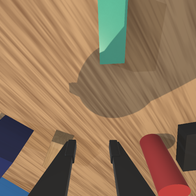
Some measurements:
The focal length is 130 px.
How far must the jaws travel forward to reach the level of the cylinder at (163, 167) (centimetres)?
1.6 cm
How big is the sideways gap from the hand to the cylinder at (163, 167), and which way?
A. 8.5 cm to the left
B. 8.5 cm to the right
B
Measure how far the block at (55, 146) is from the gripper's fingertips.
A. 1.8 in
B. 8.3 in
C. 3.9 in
C
